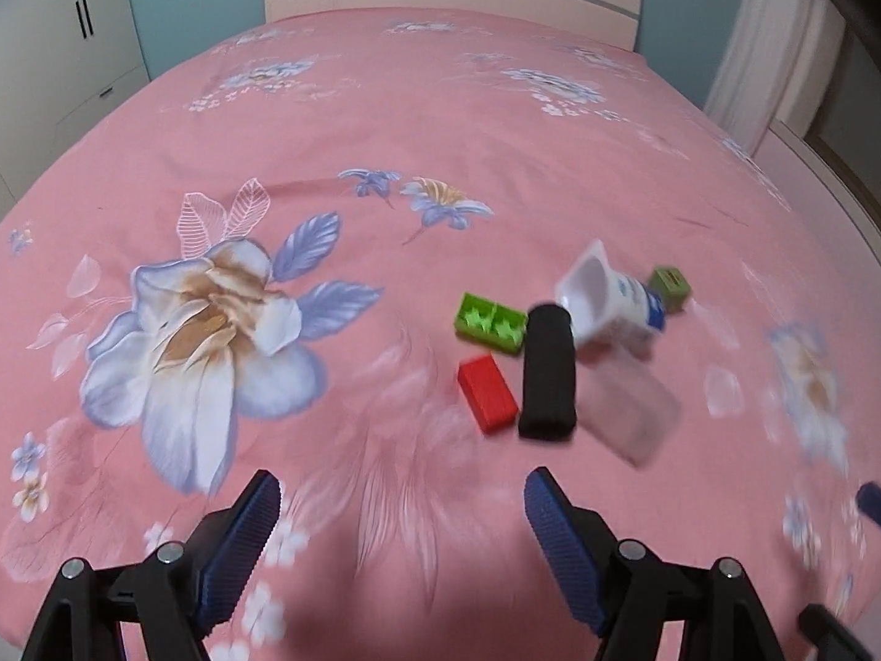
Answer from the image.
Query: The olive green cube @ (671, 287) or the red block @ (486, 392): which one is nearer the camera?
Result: That's the red block.
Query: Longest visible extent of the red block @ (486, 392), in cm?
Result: Somewhere around 4.4 cm.
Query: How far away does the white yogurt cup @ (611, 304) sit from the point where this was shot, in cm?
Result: Estimated at 20.4 cm.
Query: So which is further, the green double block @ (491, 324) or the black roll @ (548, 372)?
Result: I think the green double block.
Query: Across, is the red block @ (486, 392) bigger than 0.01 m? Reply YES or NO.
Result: YES.
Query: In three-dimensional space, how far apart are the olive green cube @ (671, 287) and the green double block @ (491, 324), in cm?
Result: Roughly 16.7 cm.
